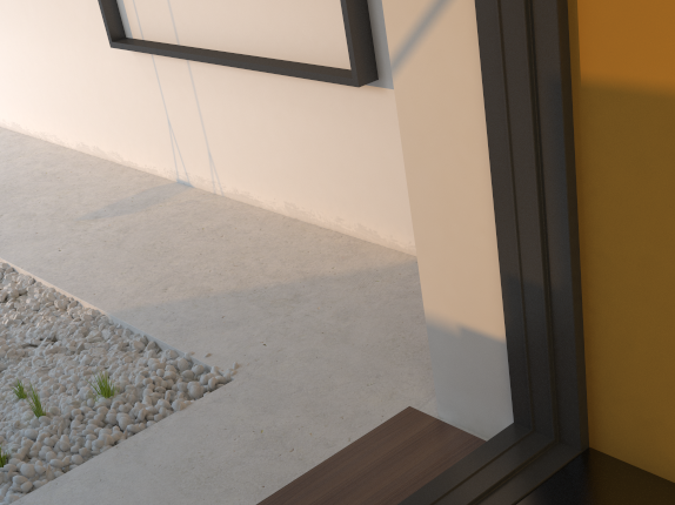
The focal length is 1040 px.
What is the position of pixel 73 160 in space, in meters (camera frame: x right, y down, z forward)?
(-1.61, -0.56, 6.51)

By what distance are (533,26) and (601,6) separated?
0.17 m

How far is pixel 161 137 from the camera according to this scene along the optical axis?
577 cm

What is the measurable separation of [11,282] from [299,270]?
1.50 metres

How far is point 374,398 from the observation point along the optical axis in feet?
11.4

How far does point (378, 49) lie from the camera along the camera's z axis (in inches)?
163

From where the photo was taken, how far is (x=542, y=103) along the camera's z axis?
245 cm

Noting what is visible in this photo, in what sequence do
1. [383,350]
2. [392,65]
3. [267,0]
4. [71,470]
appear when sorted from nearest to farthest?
1. [392,65]
2. [71,470]
3. [383,350]
4. [267,0]

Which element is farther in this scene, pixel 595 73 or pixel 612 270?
pixel 612 270

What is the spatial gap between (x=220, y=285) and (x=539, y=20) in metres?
2.43

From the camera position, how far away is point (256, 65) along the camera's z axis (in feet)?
15.2

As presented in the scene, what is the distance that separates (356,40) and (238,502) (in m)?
1.90

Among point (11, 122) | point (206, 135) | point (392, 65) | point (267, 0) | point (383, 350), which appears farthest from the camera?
point (11, 122)

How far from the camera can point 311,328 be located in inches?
158

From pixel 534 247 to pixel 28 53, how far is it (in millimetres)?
4835

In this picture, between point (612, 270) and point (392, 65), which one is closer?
point (612, 270)

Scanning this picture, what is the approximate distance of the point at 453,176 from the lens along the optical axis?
2.83 meters

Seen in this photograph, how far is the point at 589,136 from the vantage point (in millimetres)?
2421

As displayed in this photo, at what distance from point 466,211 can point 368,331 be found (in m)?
1.16

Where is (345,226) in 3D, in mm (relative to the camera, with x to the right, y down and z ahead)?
(36, -117, 4764)

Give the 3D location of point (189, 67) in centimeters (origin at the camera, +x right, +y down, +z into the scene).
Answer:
(-72, -90, 526)

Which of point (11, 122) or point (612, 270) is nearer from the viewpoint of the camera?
point (612, 270)

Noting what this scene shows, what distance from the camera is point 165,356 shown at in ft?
13.3
